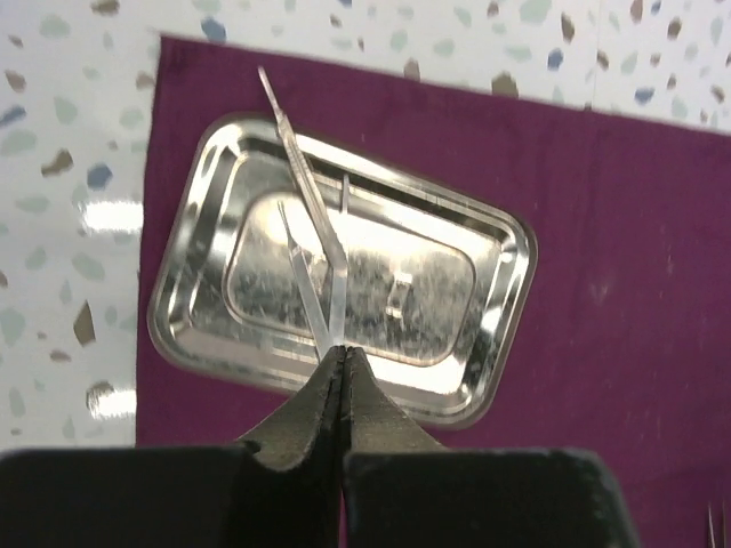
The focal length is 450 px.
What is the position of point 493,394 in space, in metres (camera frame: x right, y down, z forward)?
(0.093, 0.090, 0.341)

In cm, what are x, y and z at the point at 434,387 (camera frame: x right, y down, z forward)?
(4.6, 8.1, 32.9)

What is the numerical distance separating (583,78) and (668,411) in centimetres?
29.5

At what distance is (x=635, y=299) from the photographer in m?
0.369

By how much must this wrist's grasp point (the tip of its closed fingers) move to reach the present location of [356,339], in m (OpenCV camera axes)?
(-0.003, 0.019, 0.163)

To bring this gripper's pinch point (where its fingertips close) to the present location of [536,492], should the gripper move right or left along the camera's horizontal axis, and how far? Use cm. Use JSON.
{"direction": "right", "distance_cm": 2.0}

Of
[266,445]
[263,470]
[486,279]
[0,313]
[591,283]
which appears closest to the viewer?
[263,470]

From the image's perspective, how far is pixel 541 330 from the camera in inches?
13.77

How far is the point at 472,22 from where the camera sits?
0.315m

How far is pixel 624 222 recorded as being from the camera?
35.9 cm

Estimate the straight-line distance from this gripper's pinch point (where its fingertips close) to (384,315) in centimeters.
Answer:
16.7

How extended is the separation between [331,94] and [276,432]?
26.0 centimetres

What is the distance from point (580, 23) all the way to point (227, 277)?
1.055 feet

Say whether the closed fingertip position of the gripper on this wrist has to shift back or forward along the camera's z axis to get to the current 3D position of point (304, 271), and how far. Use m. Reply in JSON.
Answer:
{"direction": "forward", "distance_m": 0.150}

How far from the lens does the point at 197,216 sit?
27.8 centimetres

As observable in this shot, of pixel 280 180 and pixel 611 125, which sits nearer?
pixel 280 180

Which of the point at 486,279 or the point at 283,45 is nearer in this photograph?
the point at 283,45

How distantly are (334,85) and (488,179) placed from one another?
128 mm

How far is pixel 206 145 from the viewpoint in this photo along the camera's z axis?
0.274 m

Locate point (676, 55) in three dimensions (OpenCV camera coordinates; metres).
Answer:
(0.248, -0.182, 0.359)

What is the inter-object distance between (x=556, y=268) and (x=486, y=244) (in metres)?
0.065

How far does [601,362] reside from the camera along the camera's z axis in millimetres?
367

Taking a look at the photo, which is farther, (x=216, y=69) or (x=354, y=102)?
(x=354, y=102)

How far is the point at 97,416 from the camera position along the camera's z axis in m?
0.277

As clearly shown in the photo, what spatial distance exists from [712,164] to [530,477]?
45.7cm

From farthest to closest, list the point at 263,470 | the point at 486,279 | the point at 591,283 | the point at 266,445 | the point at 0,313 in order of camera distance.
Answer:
the point at 591,283
the point at 486,279
the point at 0,313
the point at 266,445
the point at 263,470

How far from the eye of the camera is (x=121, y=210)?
0.270 meters
